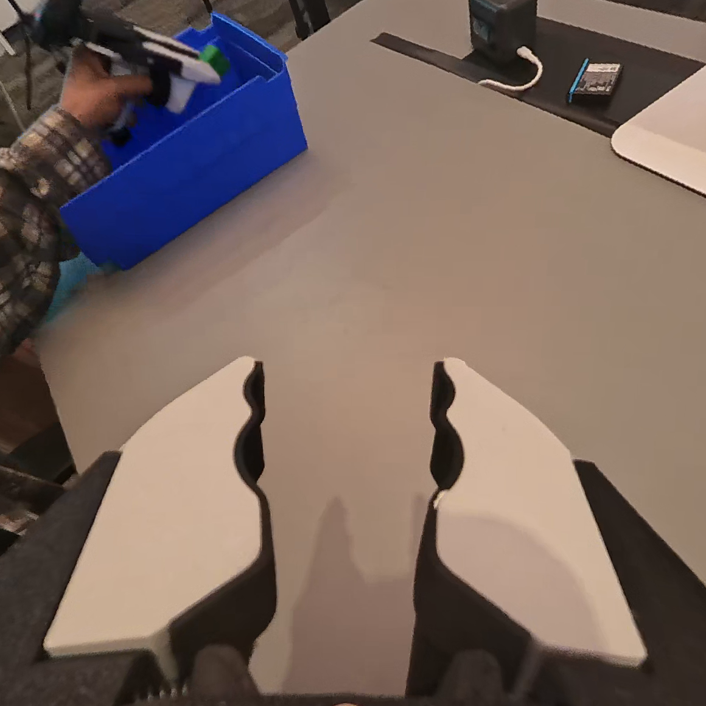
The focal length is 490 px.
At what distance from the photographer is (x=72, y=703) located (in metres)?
0.051

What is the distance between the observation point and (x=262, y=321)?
1.574 ft

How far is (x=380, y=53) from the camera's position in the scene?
69.3cm

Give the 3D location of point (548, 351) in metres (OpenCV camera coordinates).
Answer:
(0.148, 0.002, 0.373)

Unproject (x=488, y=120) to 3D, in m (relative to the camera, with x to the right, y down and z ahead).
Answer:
(0.144, -0.241, 0.548)

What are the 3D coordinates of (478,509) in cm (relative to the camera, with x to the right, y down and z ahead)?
(2.1, 2.6, 7.9)

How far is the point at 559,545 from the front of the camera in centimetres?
7.3

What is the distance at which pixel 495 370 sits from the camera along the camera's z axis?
0.376m

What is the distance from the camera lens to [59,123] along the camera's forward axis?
533mm

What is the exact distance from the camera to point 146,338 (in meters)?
0.514

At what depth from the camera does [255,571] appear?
0.221 feet

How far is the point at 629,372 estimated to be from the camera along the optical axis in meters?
0.345
